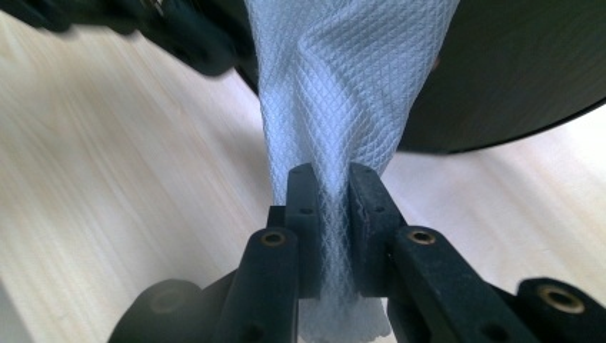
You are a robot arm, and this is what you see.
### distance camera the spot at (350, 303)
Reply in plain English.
The spot at (350, 303) sits about 8.5 centimetres away.

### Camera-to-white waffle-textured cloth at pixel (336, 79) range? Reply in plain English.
The camera is 9.1 centimetres from the white waffle-textured cloth at pixel (336, 79).

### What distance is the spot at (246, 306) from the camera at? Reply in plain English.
I'd estimate 4.9 centimetres.

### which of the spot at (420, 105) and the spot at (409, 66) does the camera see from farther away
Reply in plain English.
I think the spot at (420, 105).

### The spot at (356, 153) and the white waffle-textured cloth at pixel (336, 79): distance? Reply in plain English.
About 2.3 centimetres.

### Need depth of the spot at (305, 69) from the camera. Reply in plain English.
9.3 centimetres or so.

